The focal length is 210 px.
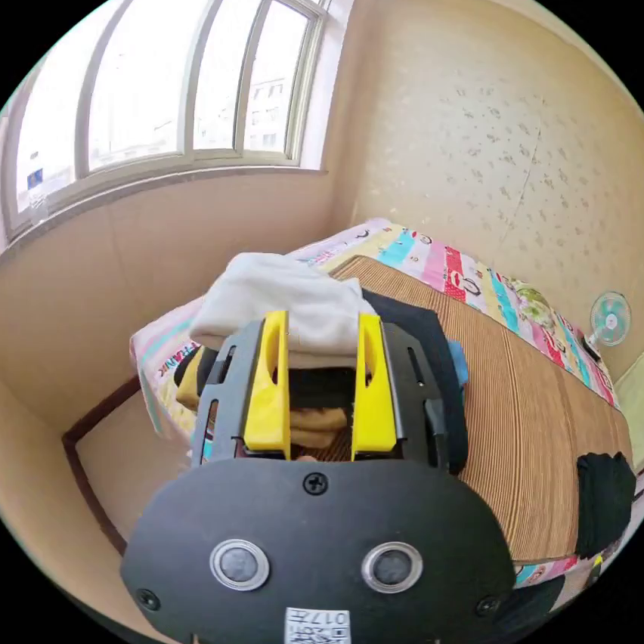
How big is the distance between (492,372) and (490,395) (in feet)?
0.328

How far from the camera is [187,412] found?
0.334 meters

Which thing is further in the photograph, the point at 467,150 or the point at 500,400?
the point at 467,150

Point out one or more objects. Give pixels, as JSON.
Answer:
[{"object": "white long sleeve", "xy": [281, 303]}]

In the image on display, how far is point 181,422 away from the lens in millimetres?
329

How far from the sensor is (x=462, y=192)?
3.336 feet

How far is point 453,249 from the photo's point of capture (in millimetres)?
1254

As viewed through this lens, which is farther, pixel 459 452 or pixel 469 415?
pixel 469 415

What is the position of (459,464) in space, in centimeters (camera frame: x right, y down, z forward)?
(22.1, 23.3, 25.8)

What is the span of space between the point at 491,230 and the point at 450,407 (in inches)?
53.93

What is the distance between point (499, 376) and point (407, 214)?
1.189m

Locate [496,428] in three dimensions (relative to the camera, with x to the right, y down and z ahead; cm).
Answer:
(43.4, 27.0, 38.6)

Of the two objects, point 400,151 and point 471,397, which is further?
point 400,151

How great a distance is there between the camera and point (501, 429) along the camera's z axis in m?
0.383

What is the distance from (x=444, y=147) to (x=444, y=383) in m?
1.407

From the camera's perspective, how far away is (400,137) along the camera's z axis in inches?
39.46

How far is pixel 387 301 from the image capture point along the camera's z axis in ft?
1.752

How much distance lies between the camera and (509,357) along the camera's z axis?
57.8cm
